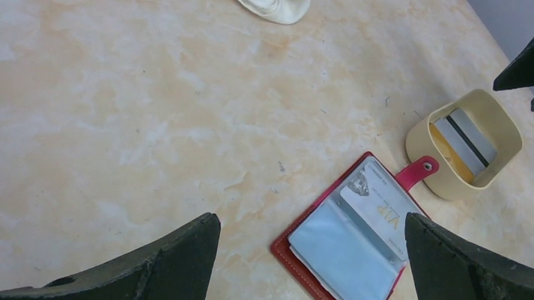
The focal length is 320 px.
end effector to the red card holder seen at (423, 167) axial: 14.2 cm
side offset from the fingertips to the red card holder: right 11.5 cm
